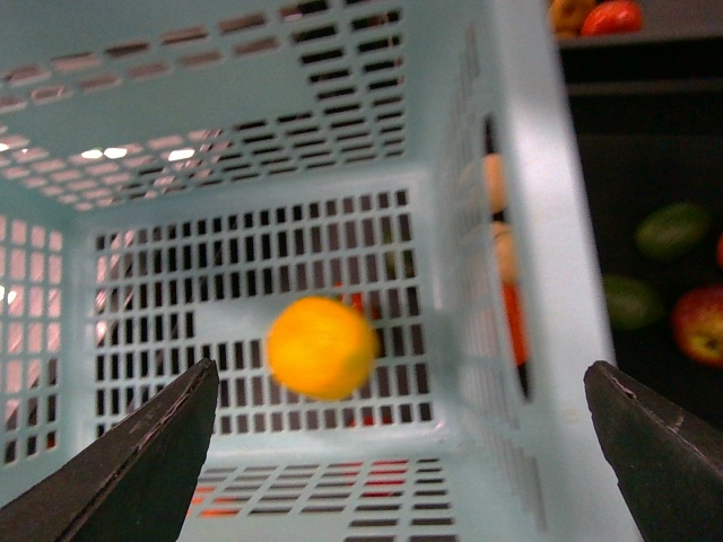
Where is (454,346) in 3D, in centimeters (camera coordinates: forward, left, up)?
(31.3, -6.5, -4.9)

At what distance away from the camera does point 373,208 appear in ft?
1.170

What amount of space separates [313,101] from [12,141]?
0.183m

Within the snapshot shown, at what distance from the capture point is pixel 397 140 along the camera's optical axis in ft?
1.037

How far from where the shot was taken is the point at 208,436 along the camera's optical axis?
0.306 feet

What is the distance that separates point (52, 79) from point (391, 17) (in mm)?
172

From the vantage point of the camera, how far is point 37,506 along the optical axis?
0.197 ft

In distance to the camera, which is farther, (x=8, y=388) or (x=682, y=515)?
(x=8, y=388)

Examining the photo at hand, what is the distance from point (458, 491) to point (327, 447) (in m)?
0.115

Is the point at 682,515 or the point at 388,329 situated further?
the point at 388,329

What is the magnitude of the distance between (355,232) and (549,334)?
0.807 ft

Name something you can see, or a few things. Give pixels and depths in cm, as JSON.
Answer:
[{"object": "lemon", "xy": [322, 347], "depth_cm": 28.2}]

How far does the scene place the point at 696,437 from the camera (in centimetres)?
7.3

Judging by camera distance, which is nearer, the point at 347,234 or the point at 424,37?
the point at 424,37

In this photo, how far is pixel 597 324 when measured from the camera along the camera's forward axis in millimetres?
129

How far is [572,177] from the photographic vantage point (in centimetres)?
13.8

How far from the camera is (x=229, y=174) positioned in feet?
1.117

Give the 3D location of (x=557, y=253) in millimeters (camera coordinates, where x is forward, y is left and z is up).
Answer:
(135, -59, 7)
